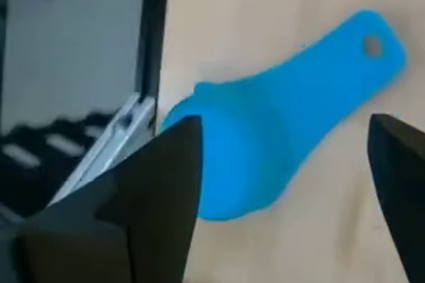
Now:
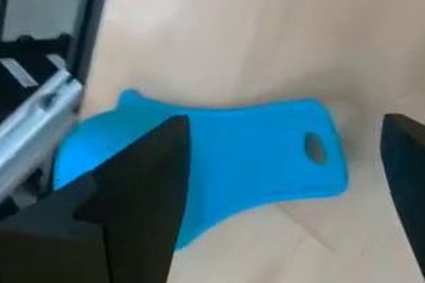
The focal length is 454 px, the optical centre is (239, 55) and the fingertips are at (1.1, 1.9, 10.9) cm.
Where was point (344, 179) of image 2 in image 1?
[403, 58]
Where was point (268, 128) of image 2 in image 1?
[334, 49]
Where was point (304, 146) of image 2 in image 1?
[363, 48]
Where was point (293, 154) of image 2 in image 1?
[356, 59]
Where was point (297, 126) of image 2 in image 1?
[355, 36]
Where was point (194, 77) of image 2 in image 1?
[257, 47]
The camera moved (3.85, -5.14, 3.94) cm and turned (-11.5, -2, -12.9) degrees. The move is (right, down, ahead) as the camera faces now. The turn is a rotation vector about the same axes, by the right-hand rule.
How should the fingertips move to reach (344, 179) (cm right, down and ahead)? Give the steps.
In image 1: (403, 58)
Lens distortion: small
Without the rotation = (403, 58) rotated by (11.5, 2, 12.9) degrees = (428, 6)
Shift in y = 6 - 179 = -173 px
Pixels from centre = 6 - 55 = -49 px
Depth = (focal length * move down - pixels from centre * move ahead) / shift = (454 * (-5.14) - (-49) * 3.94) / (-173) = (-2333.56 - (-193.06)) / (-173) = -2140.5 / (-173) = 12.4 cm
Right of the camera = (x - centre x) * depth / focal length = (344 - 239) * 12.4 / 454 = 2.9 cm
Down from the camera = (y - centre y) * depth / focal length = (179 - 55) * 12.4 / 454 = 3.4 cm
From the fingertips = (right, down, depth) - fingertips = (2.9, 3.4, 12.4) - (1.1, 1.9, 10.9) = (1.8, 1.5, 1.5) cm
If I closed now, would that point be between the fingertips? no
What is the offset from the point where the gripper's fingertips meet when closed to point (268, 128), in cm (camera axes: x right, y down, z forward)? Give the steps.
In image 1: (334, 49)
Lens distortion: small
Without the rotation = (334, 49) rotated by (11.5, 2, 12.9) degrees = (362, -19)
Shift in y = -19 - 128 = -147 px
Pixels from centre = -19 - 55 = -74 px
Depth = (focal length * move down - pixels from centre * move ahead) / shift = (454 * (-5.14) - (-74) * 3.94) / (-147) = (-2333.56 - (-291.56)) / (-147) = -2042 / (-147) = 13.9 cm
Right of the camera = (x - centre x) * depth / focal length = (268 - 239) * 13.9 / 454 = 0.9 cm
Down from the camera = (y - centre y) * depth / focal length = (128 - 55) * 13.9 / 454 = 2.2 cm
From the fingertips = (right, down, depth) - fingertips = (0.9, 2.2, 13.9) - (1.1, 1.9, 10.9) = (-0.2, 0.3, 3.0) cm
If I closed now, would that point be between the fingertips? no
